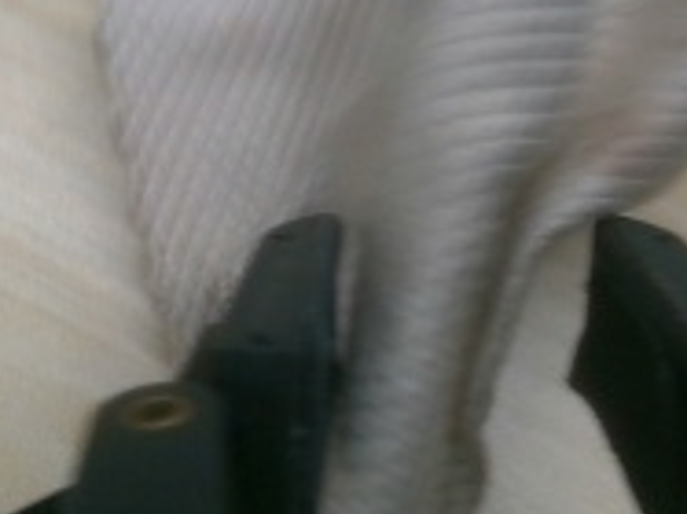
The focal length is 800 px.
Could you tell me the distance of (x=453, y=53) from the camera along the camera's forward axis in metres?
0.079

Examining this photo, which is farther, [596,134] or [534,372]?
[534,372]

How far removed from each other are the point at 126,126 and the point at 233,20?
0.025m

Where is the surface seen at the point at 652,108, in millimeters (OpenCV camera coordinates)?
(33, -16, 84)

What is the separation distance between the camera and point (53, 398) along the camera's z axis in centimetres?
12.7

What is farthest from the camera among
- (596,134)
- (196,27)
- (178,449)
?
(196,27)

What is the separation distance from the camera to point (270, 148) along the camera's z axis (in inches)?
4.91

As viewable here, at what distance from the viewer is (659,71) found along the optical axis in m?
0.083

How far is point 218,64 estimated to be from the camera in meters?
0.129

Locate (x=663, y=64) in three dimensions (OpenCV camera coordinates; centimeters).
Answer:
(3.4, -2.1, 8.3)

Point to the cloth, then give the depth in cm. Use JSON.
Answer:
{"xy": [571, 20], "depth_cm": 7.7}

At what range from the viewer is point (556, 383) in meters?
0.140

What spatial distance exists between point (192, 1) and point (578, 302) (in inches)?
3.36

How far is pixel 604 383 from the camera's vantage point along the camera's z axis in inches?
3.36

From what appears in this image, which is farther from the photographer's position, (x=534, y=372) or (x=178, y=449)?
(x=534, y=372)

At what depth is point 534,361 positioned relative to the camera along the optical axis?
0.141 m

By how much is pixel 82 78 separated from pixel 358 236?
2.83 inches

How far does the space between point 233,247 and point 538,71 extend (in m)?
0.056
